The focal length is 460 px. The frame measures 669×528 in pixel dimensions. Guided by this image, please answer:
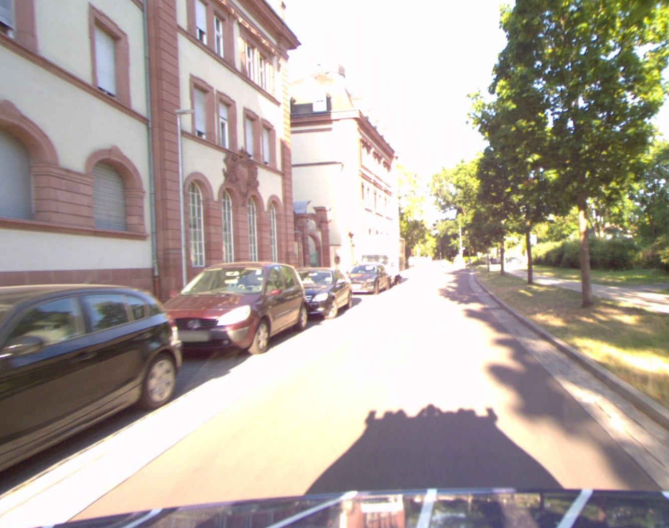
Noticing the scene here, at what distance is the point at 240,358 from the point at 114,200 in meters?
10.7

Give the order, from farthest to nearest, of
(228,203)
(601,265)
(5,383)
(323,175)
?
(323,175) → (601,265) → (228,203) → (5,383)

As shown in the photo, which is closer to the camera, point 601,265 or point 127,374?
point 127,374

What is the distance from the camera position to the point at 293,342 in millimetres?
10363

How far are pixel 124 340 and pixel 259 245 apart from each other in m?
20.1

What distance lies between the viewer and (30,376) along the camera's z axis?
13.1 feet

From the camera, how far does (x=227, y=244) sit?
2295cm

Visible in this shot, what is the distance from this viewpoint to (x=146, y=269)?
17677 mm

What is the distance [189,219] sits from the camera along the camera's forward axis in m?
20.0

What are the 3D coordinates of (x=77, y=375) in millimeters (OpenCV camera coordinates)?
(-2104, 953, 4509)

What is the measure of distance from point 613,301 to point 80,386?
1265 centimetres

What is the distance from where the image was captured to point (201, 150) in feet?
67.2

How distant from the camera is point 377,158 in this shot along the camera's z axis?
50.7 m

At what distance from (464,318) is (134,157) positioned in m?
12.3

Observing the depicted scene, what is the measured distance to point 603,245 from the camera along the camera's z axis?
27.9m

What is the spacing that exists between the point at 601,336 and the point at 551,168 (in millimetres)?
3999

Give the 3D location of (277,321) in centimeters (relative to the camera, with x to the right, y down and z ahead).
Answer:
(-96, 109, 920)

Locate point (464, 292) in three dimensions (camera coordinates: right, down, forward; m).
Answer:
(6.38, 1.36, 21.42)

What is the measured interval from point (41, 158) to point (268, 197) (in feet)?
44.0

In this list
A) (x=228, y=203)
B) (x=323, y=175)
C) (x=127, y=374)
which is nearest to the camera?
(x=127, y=374)

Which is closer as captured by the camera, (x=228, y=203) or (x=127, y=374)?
(x=127, y=374)

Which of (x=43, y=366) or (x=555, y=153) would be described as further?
(x=555, y=153)

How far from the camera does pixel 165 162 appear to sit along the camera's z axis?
61.4 feet
